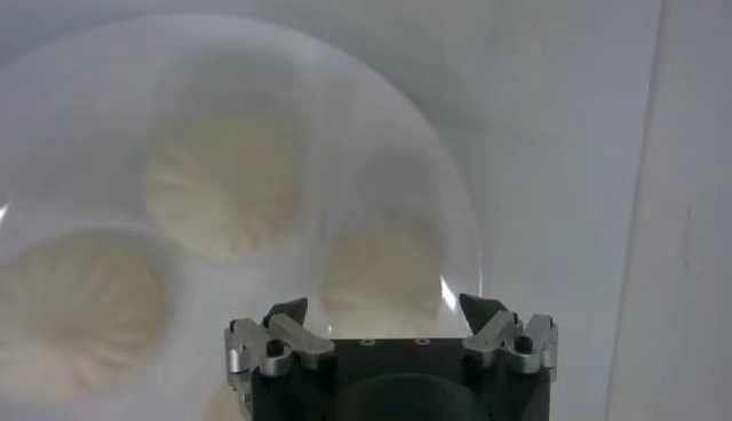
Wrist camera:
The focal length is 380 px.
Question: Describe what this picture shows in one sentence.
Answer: A black and silver robot gripper is held over a plate of pale, pleated buns resting on a white surface.

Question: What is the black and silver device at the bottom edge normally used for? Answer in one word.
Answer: Gripping

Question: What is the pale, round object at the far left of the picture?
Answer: A pleated bun

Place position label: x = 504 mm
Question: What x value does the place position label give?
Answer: 504 mm

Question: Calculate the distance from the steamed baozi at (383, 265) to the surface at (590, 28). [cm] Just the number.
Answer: 26.6

